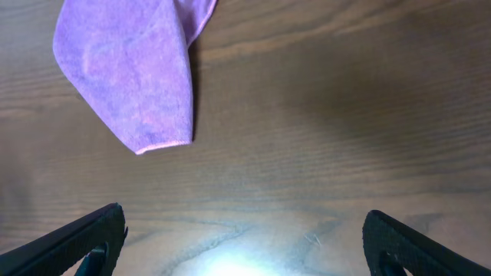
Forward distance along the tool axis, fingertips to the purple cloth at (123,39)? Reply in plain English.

The axial distance from the jaws to the purple cloth at (123,39) is 28.1cm.

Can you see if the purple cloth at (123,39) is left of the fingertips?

yes

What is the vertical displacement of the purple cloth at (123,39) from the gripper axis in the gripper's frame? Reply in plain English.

Measured in the wrist cam image, the purple cloth at (123,39)'s vertical distance from the end effector's aim line is 5.3cm up.

